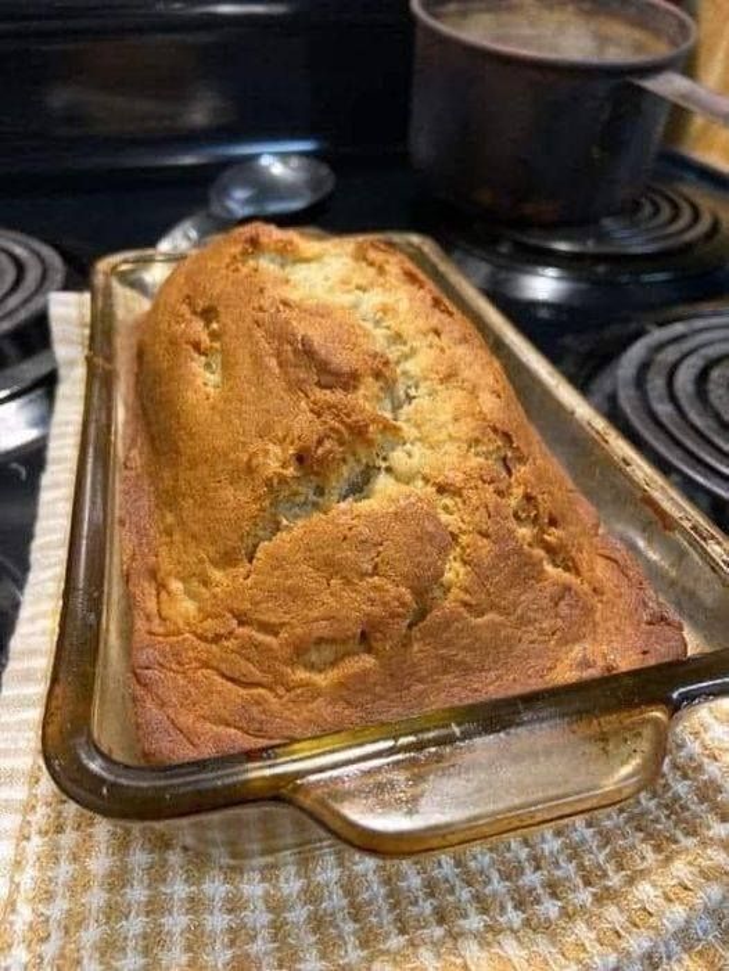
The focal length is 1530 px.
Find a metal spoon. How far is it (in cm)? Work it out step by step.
Location: (252, 197)
Edge pixels: (157, 244), (325, 164)
Span in pixels = √((325 - 157)² + (244 - 164)²) = 186 px
Physical span ≈ 10.0 cm
Distance = focal length · physical span / span in pixels = 1530 · 10.0 / 186 = 82.3 cm
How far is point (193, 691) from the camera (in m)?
0.53
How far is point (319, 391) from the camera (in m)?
0.57
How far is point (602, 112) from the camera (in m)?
0.74
